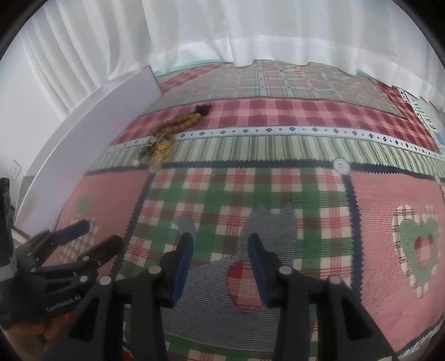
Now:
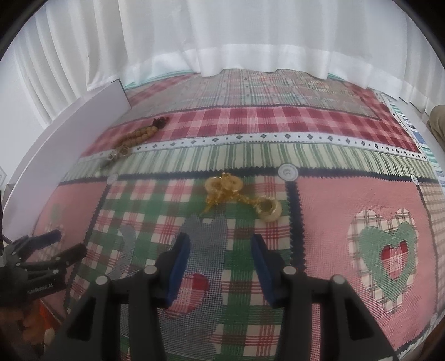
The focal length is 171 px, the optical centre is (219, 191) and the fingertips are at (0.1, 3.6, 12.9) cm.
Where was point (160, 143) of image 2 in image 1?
[208, 131]
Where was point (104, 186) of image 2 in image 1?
[146, 174]
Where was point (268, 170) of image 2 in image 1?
[325, 163]
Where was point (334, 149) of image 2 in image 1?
[375, 146]
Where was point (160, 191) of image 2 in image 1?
[219, 180]
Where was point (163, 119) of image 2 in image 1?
[206, 107]
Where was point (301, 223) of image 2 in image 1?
[358, 213]
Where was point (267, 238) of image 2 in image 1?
[331, 227]
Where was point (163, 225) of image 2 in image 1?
[228, 216]
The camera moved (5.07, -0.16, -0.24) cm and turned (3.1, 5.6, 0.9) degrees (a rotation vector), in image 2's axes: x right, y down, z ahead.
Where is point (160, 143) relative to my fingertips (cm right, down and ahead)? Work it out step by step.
In image 1: (208, 131)
Lens distortion: too large to triangulate
Estimated depth ~ 25.2 cm
Right of the camera ~ -9.3 cm
Down from the camera ~ -7.7 cm
From the fingertips = (right, down, depth) - fingertips = (-9.3, -7.7, 25.2) - (0.1, 3.6, 12.9) = (-9.4, -11.3, 12.3) cm
Between the fingers? no
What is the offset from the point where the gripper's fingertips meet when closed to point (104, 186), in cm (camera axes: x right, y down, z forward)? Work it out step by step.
In image 1: (146, 174)
Lens distortion: too large to triangulate
Estimated depth ~ 22.0 cm
Right of the camera ~ -17.8 cm
Down from the camera ~ -0.9 cm
From the fingertips = (right, down, depth) - fingertips = (-17.8, -0.9, 22.0) - (0.1, 3.6, 12.9) = (-17.9, -4.5, 9.1) cm
Between the fingers? no
